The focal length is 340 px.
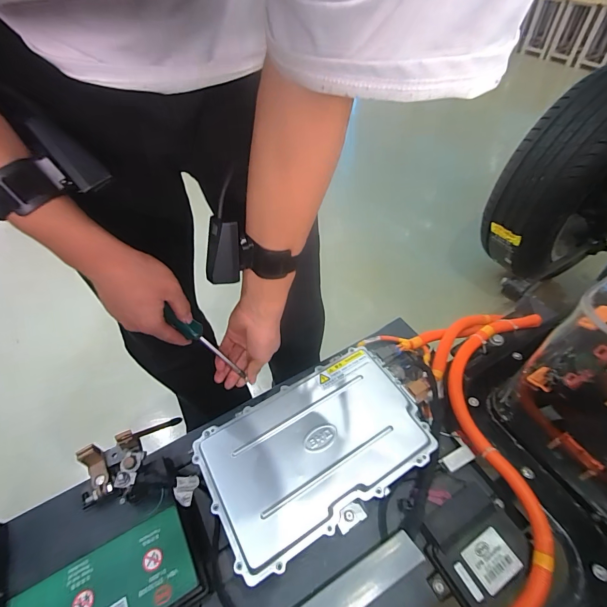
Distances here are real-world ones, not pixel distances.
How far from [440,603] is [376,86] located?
1.946ft

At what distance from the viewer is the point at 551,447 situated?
0.49 m

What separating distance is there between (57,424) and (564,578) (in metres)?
1.32

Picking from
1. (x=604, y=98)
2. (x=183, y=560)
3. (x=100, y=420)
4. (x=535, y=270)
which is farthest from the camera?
(x=100, y=420)

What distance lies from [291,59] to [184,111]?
6.98 inches

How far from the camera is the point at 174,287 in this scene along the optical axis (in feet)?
1.22

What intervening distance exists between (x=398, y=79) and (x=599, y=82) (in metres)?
0.93

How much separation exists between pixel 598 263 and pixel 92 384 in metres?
1.82

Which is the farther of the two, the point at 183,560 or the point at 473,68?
the point at 183,560

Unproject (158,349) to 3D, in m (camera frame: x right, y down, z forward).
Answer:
(-0.251, 0.079, 0.595)

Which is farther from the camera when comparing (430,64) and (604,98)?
(604,98)

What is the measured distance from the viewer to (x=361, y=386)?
0.56 meters

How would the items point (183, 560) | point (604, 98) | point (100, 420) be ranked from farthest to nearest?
point (100, 420)
point (604, 98)
point (183, 560)

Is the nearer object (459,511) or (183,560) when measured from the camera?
(183,560)

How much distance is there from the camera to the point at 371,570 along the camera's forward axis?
0.46 m

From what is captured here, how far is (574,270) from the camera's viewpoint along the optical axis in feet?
4.16

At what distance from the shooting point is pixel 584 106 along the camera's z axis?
795 mm

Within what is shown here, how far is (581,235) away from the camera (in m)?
1.04

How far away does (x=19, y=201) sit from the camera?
0.923 ft

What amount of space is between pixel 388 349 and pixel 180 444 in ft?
1.30

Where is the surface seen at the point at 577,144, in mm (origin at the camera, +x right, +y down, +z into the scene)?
(629, -365, 791)

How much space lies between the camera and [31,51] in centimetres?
29.5

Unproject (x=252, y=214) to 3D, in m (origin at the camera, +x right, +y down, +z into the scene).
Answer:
(-0.051, -0.089, 0.345)
